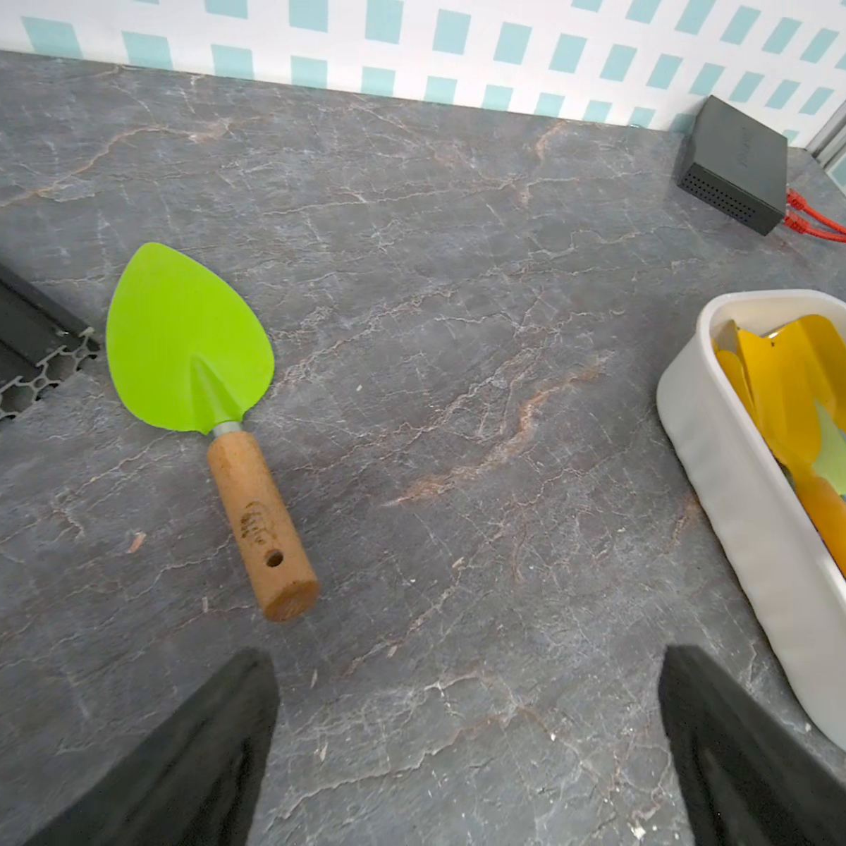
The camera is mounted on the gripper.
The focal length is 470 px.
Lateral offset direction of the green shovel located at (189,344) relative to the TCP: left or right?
Relative to the end effector, the green shovel located at (189,344) falls on the left.
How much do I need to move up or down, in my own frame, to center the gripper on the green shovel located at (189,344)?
To line the gripper up with the green shovel located at (189,344) in its own frame, it must move 5mm up.
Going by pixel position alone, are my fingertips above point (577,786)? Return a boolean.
True.
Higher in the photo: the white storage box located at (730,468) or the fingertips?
In the photo, the white storage box located at (730,468) appears higher than the fingertips.
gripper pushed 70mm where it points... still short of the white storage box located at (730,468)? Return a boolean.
True
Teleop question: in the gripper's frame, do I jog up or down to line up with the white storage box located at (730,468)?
In the gripper's own frame, the vertical direction toward the white storage box located at (730,468) is down.
